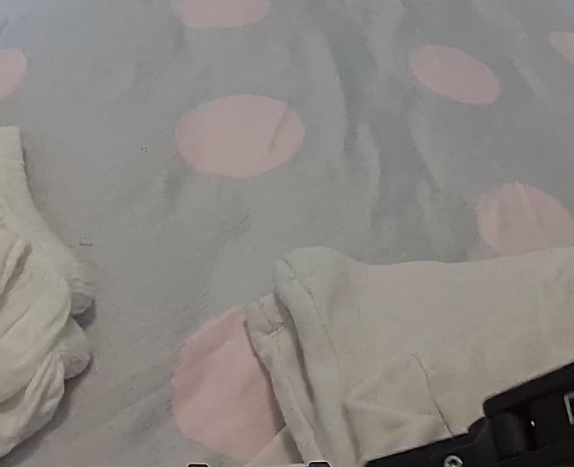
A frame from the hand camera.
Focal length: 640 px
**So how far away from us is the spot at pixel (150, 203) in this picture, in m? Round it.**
Close to 0.32 meters.

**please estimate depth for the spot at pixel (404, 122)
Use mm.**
Roughly 398 millimeters.

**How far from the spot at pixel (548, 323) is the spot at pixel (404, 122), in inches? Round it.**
It comes to 7 inches.

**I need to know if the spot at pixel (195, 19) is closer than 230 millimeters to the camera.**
no

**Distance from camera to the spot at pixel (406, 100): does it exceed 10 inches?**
yes

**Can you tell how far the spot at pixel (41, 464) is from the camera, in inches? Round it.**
9 inches.

